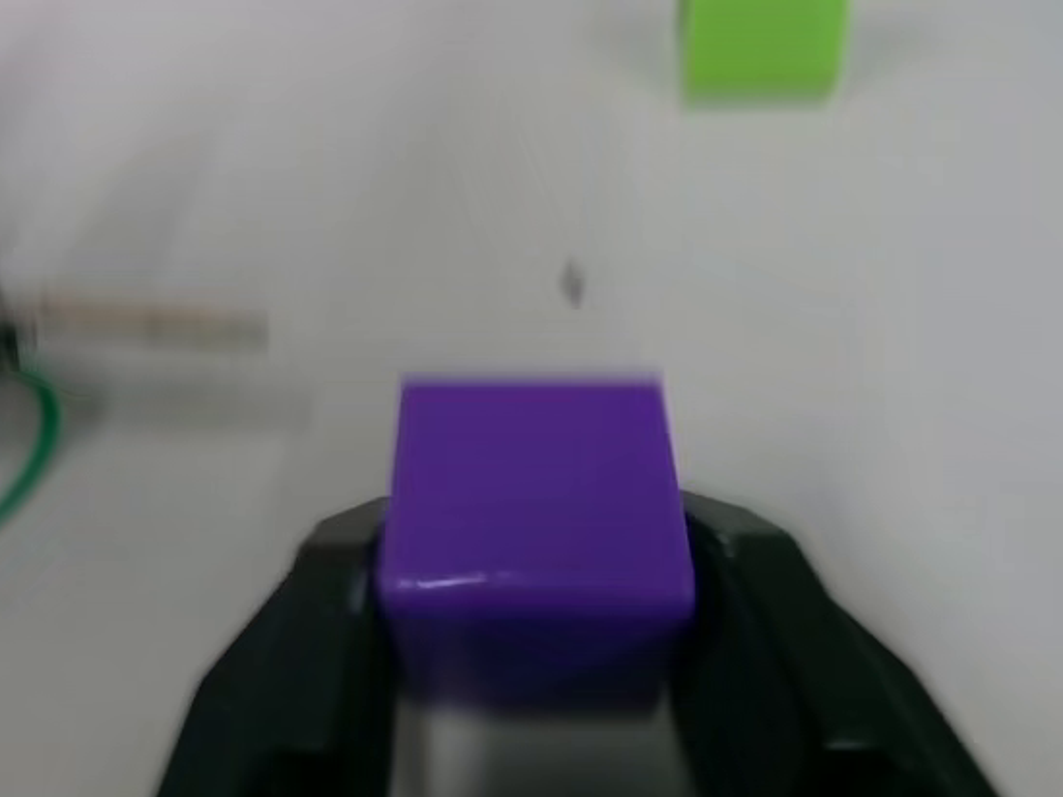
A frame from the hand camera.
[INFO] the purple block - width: 30 mm
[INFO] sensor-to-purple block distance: 76 mm
